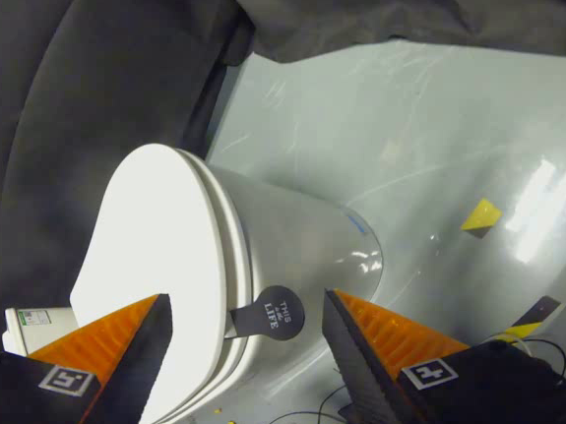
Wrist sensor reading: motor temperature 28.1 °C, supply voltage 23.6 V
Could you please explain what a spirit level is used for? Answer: A spirit level is used to check whether a surface is perfectly horizontal or vertical.
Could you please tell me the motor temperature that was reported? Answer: 28.1 °C
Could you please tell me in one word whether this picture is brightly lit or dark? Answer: Bright
Measure pixel (x=332, y=72) to the grey floor seen at (x=444, y=132), straight line. Report lengths in cm. Answer: Roughly 31.3 cm in a straight line.
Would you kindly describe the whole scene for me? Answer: A toilet with a white lid and a grey, rounded body stands on a shiny grey floor, with a black label strap on its side. Dark fabric hangs along the left and top of the view, and a small yellow object lies on the floor to the right. Two orange and black gripper fingers reach in from the bottom edge.
Estimate how far from the lens pixel (x=471, y=273) is. Report lengths in cm. Answer: Pixel (x=471, y=273) sits about 51.8 cm away.
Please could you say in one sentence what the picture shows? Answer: It shows a gripper with orange and black fingers reaching towards a black strap on a toilet with a white lid.
Pixel (x=465, y=170) and pixel (x=471, y=273): distance? Report lengths in cm. Answer: Roughly 21.9 cm in a straight line.
I need to know: is pixel (x=332, y=72) nearer the camera than pixel (x=424, y=98) is? Return a boolean. Answer: false
